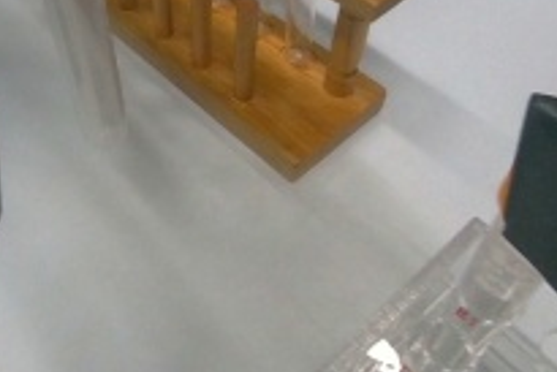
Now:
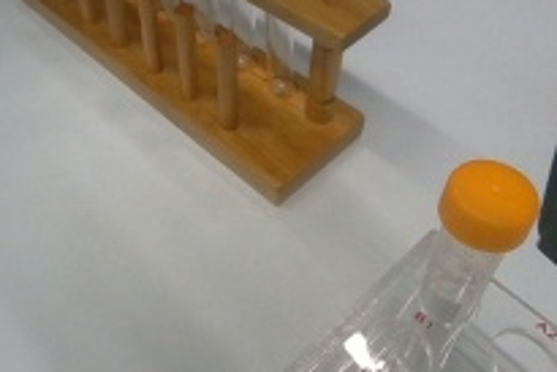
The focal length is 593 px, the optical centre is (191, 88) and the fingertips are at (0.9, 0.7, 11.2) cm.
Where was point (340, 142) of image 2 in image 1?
[360, 117]
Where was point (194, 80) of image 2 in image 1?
[207, 47]
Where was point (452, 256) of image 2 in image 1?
[499, 248]
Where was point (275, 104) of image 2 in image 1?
[292, 75]
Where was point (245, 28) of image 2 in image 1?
out of view
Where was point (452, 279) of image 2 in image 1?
[497, 272]
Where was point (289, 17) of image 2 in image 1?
out of view
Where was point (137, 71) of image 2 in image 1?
[145, 36]
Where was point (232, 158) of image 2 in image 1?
[245, 131]
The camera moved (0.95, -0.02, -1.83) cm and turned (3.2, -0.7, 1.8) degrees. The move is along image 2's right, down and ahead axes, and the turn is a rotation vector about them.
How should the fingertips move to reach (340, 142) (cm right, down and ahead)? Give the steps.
Same point in image 1: (360, 117)
Lens distortion: small
With the camera's turn undone = (360, 117) rotated by (-3.2, 0.7, -1.8) degrees = (370, 145)
Disparity in x = 370 - 340 = 30 px
Pixels from centre = 370 - 191 = 179 px
Depth = (focal length * move right - pixels from centre * move ahead) / disparity = (593 * 0.95 - 179 * (-1.83)) / 30 = (563.35 - (-327.57)) / 30 = 890.92 / 30 = 29.7 cm
Right of the camera = (x - centre x) * depth / focal length = (340 - 191) * 29.7 / 593 = 7.5 cm
Down from the camera = (y - centre y) * depth / focal length = (142 - 88) * 29.7 / 593 = 2.7 cm
Offset = (right, down, depth) - fingertips = (7.5, 2.7, 29.7) - (0.9, 0.7, 11.2) = (6.6, 2.0, 18.5) cm
Between the fingers? no
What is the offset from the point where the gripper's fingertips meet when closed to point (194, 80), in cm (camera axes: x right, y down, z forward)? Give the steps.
Same point in image 1: (207, 47)
Lens distortion: small
With the camera's turn undone = (207, 47) rotated by (-3.2, 0.7, -1.8) degrees = (213, 80)
Disparity in x = 213 - 194 = 19 px
Pixels from centre = 213 - 191 = 22 px
Depth = (focal length * move right - pixels from centre * move ahead) / disparity = (593 * 0.95 - 22 * (-1.83)) / 19 = (563.35 - (-40.26)) / 19 = 603.61 / 19 = 31.8 cm
Right of the camera = (x - centre x) * depth / focal length = (194 - 191) * 31.8 / 593 = 0.2 cm
Down from the camera = (y - centre y) * depth / focal length = (80 - 88) * 31.8 / 593 = -0.4 cm
Offset = (right, down, depth) - fingertips = (0.2, -0.4, 31.8) - (0.9, 0.7, 11.2) = (-0.7, -1.1, 20.6) cm
Between the fingers? no
